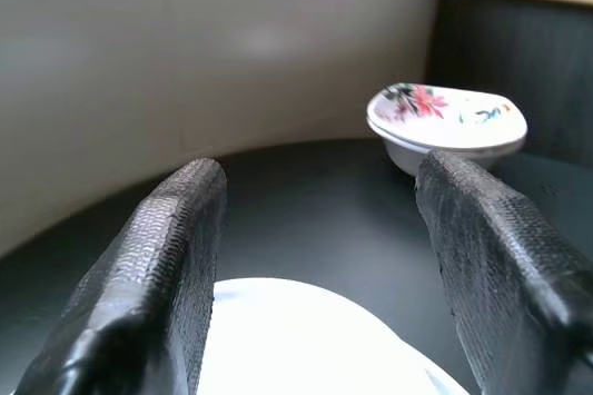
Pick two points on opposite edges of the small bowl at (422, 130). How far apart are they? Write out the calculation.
Actual size ~ 12.0 cm
Edge pixels: (367, 124), (522, 143)
Size in pixels = sqrt((522 - 367)**2 + (143 - 124)**2) = 156 px
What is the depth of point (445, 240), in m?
0.087
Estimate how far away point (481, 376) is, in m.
0.073
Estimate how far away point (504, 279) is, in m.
0.064
